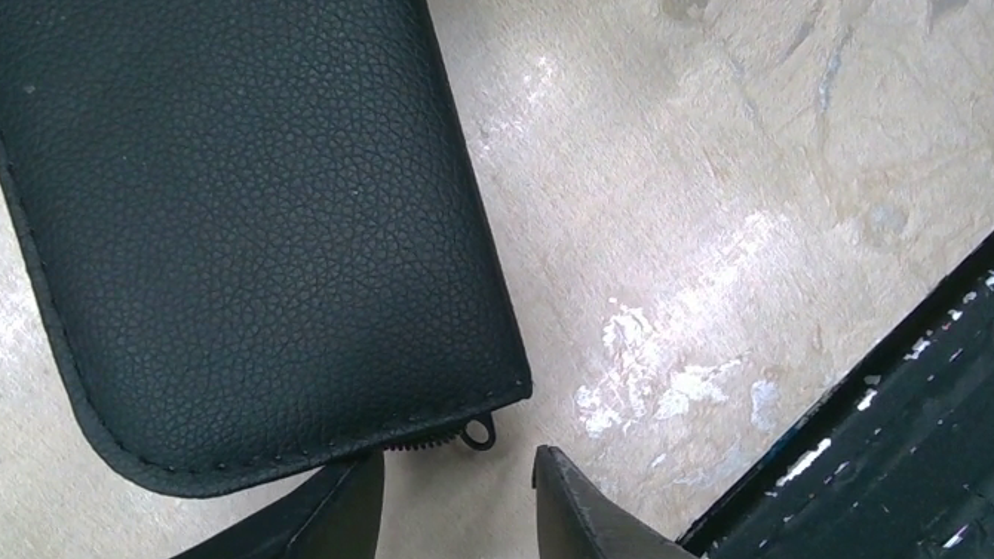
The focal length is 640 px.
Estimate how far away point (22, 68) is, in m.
0.12
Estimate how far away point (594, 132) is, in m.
0.16
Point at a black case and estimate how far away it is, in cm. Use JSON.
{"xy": [226, 140], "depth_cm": 12.6}
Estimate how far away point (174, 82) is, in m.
0.12
